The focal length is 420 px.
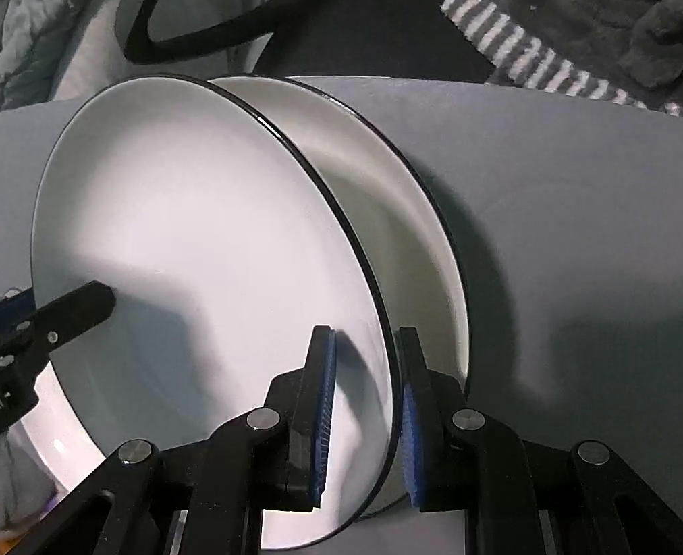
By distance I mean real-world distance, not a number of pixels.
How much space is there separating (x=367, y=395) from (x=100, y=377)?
0.119 m

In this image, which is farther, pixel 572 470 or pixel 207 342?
pixel 207 342

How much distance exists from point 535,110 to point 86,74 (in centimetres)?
71.4

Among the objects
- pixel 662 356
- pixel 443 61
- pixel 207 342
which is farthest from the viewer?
pixel 443 61

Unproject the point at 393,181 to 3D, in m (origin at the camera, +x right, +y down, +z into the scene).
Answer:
(0.016, -0.029, 0.124)

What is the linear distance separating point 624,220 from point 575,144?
2.8 centimetres

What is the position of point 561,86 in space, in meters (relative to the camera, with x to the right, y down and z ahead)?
(0.164, -0.140, 0.256)

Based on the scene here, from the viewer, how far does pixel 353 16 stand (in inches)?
12.68

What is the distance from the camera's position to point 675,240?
0.100 metres

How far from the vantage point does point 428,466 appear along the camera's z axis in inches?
2.72

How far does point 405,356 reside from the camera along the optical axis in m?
0.103

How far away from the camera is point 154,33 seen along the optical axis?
1.979ft

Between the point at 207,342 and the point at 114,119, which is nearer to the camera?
the point at 114,119

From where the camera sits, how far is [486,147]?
120mm

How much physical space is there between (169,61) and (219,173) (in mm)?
281

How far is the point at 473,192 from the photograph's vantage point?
4.88 inches

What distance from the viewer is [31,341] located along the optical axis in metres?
0.122

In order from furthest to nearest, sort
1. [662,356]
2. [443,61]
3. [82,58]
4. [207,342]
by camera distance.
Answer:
[82,58]
[443,61]
[207,342]
[662,356]

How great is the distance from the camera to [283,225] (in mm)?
121

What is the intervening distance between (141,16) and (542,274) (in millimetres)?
327

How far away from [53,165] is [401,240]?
0.419 feet

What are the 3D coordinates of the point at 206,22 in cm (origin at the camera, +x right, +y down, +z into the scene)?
(-28.4, -51.1, 70.5)

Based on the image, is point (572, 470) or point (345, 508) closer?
point (572, 470)
